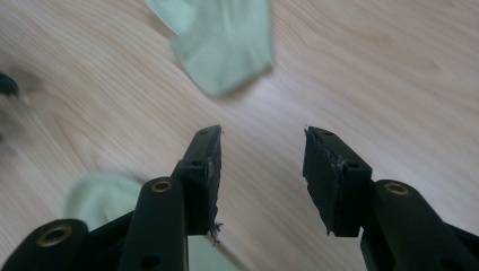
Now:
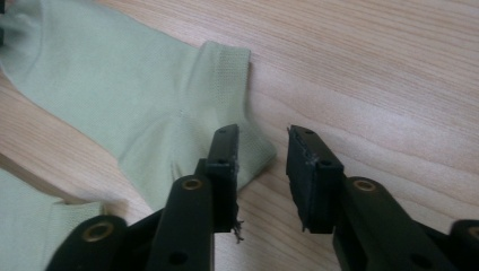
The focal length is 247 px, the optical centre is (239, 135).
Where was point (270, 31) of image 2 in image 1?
[449, 177]
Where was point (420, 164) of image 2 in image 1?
out of view
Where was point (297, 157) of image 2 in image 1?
on the gripper
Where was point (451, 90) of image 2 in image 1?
out of view
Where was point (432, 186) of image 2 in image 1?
out of view
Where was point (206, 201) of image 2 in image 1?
on the gripper
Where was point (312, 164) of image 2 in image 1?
on the gripper
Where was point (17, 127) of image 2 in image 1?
hidden
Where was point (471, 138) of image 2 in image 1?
out of view
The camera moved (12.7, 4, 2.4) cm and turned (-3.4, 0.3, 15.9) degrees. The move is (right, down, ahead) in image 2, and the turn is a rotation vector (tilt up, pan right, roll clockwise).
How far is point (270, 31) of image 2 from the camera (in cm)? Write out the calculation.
In image 1: (449, 177)
Lens distortion: small
With the camera's turn undone = (449, 177) rotated by (3.4, -0.3, -15.9) degrees = (448, 104)
Disparity in x = 448 − 270 = 178 px
Pixels from centre = 448 − 239 = 209 px
Depth = (focal length × move right − pixels from centre × move ahead) / disparity = (247 × 12.7 − 209 × 2.4) / 178 = (3136.9 − 501.6) / 178 = 2635.3 / 178 = 14.8 cm
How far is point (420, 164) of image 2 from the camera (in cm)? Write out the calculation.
In image 1: out of view, so can't triangulate
Depth ≈ 12.1 cm
